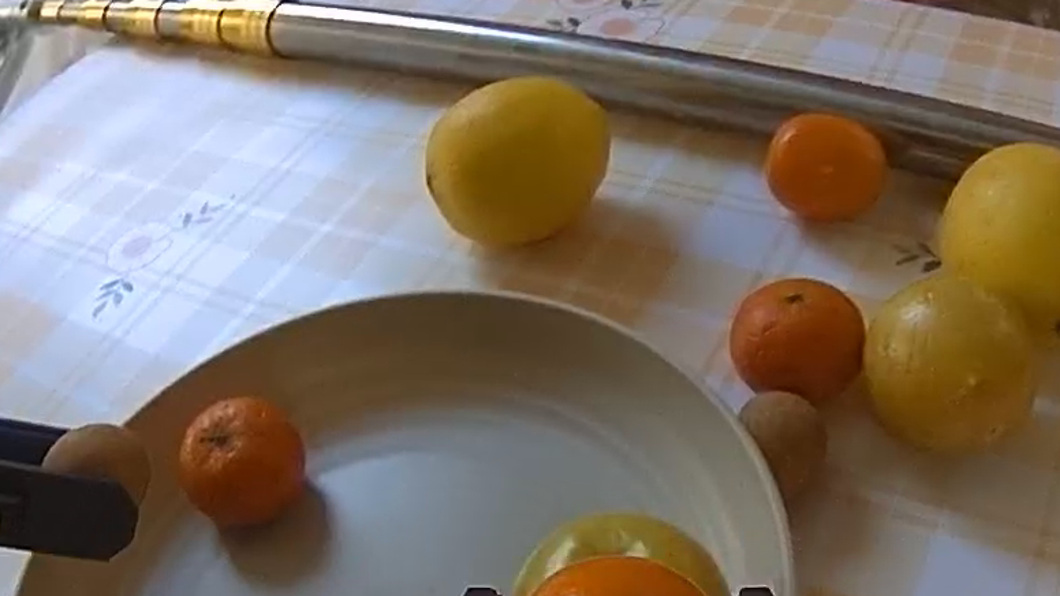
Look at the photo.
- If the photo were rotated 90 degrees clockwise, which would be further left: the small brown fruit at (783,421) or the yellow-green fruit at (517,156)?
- The small brown fruit.
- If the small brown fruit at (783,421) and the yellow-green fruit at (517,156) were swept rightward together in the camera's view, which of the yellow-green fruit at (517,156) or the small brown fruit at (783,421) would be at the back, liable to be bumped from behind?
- The yellow-green fruit.
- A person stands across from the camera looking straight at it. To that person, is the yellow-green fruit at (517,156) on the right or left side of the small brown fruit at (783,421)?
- Right.
